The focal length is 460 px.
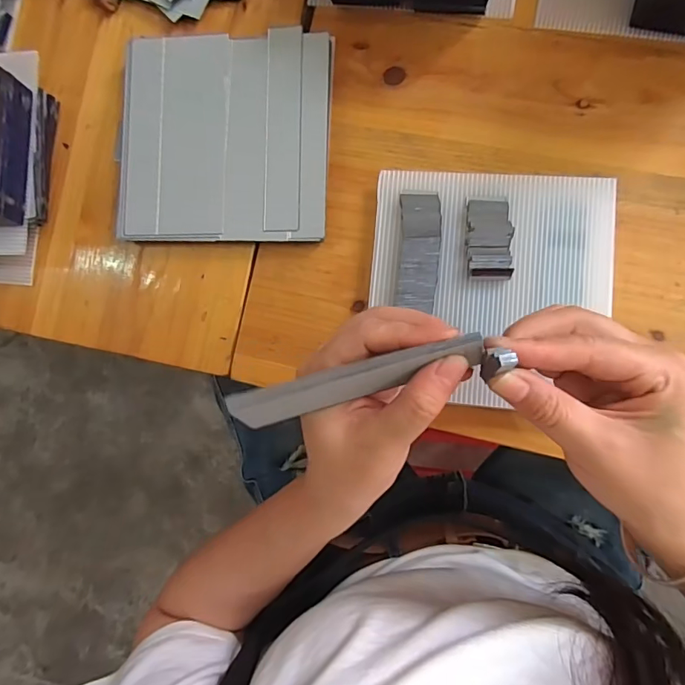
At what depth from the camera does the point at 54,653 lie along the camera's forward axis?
4.184 feet

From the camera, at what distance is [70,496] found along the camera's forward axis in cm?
122.0

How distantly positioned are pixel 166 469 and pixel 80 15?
104.8cm

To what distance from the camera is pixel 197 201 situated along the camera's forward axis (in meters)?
0.347

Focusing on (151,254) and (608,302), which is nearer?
(608,302)

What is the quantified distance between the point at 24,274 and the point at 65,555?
109.4 centimetres

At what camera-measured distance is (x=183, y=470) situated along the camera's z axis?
3.950 ft

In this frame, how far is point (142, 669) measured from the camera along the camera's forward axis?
1.007 feet

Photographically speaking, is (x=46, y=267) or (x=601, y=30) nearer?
(x=601, y=30)

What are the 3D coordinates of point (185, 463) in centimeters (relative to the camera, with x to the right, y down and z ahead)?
(-39.5, 30.1, 120.1)

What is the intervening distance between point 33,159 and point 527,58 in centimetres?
37.8

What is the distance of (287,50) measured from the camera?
0.334 meters

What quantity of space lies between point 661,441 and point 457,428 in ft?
0.457

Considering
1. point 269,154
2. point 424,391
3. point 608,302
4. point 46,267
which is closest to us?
point 424,391

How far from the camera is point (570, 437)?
208 millimetres

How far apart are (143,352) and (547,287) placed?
0.300 m

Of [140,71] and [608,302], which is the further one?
[140,71]

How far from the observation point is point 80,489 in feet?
4.004

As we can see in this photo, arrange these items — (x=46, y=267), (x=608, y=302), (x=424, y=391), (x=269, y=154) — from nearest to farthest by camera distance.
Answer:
(x=424, y=391), (x=608, y=302), (x=269, y=154), (x=46, y=267)

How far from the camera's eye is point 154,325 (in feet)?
1.179

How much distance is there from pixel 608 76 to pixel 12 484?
5.109 feet

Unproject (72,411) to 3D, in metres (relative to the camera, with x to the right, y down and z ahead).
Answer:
(-0.709, 0.176, 1.248)

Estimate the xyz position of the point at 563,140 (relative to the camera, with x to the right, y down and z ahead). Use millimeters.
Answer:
(160, -147, 324)
